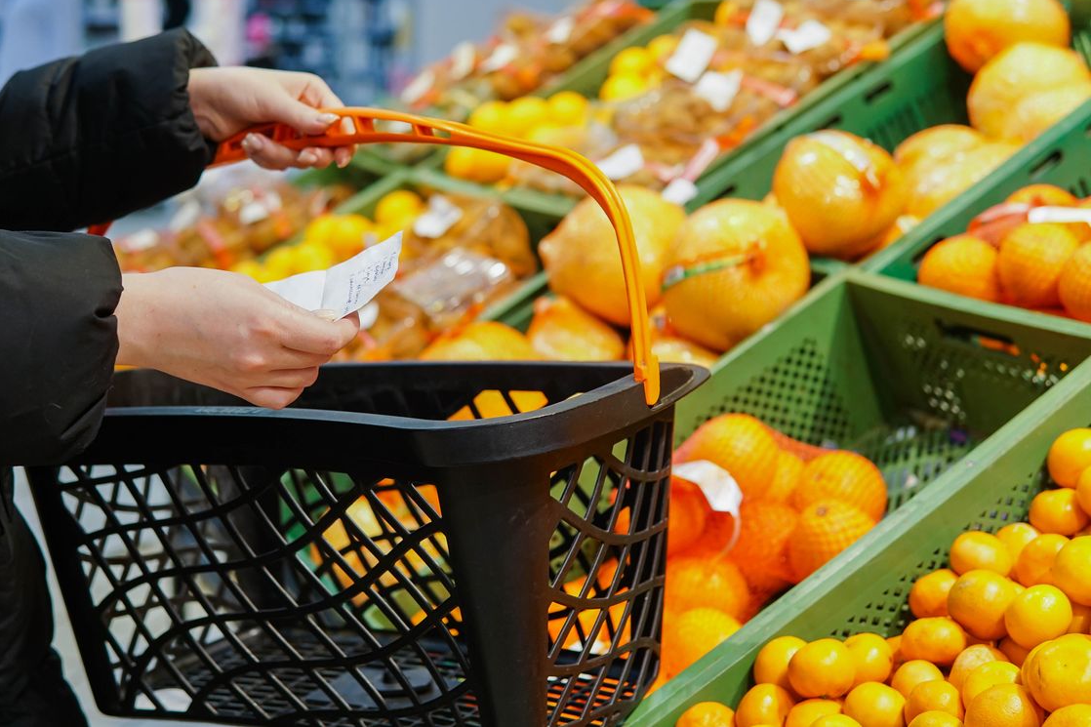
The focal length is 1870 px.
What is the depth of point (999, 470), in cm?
131.3
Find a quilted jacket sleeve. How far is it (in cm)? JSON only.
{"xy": [42, 124], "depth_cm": 138.5}
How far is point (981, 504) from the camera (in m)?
1.315
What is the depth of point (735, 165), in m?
2.026
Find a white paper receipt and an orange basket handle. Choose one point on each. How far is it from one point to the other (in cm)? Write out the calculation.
White paper receipt: pixel (344, 280), depth: about 109.2 cm
Orange basket handle: pixel (489, 142), depth: about 113.6 cm
Offset in the image plane: about 12.0 cm
Depth offset = 113.6 - 109.2 = 4.4 cm
Total distance = sqrt(offset in the image plane^2 + depth offset^2) = sqrt(12.0^2 + 4.4^2) = 12.8 cm
